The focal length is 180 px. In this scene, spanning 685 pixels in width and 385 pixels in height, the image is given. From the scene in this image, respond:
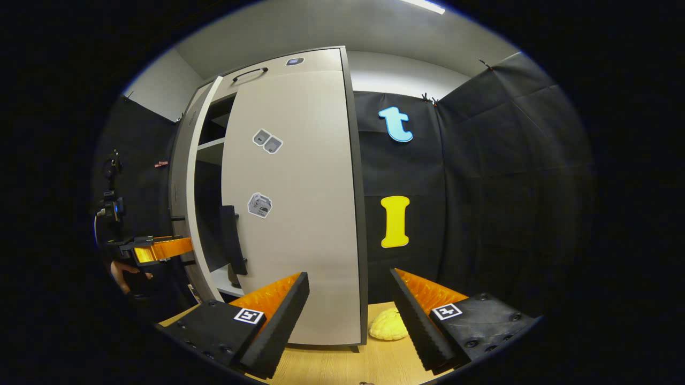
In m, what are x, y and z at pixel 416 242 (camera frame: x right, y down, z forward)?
(0.448, 0.317, 0.943)

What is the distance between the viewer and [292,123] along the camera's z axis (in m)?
0.28

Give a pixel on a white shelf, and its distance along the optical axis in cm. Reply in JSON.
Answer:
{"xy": [211, 151], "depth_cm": 37.6}

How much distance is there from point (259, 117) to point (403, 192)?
2.801 feet

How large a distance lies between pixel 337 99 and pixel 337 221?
269 mm

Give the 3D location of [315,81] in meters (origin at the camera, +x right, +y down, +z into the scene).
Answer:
(-0.062, -0.288, 0.285)

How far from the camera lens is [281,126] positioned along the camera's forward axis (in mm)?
276

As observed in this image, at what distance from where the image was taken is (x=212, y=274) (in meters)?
0.39

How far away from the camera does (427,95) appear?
1015 mm

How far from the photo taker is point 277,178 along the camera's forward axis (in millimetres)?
274

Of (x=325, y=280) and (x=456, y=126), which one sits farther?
(x=456, y=126)

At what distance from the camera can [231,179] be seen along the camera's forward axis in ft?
0.87

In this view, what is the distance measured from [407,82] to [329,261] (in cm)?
152.1

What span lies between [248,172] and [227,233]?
12.8cm

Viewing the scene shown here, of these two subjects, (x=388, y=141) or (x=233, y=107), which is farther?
(x=388, y=141)

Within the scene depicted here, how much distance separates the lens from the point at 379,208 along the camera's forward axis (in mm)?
922

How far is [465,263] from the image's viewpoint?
0.77m

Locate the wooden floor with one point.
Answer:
(332, 366)

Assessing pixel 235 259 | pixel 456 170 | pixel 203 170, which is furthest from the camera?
pixel 456 170
